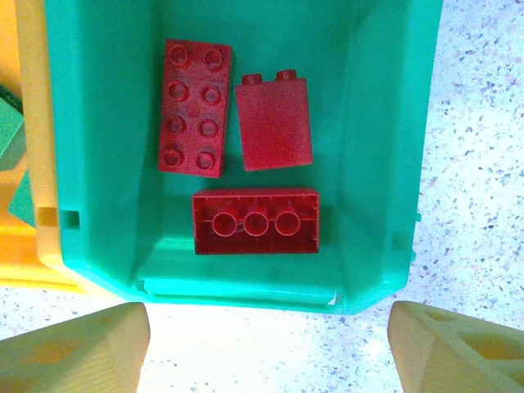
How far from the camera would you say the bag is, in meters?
not visible
Point to the upturned red brick, then give the depth in meters.
(255,223), 0.16 meters
Test item: indicate whether the flat eight-stud red brick at (197,109) is located left or right of the gripper.
left
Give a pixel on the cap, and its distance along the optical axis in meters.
not visible
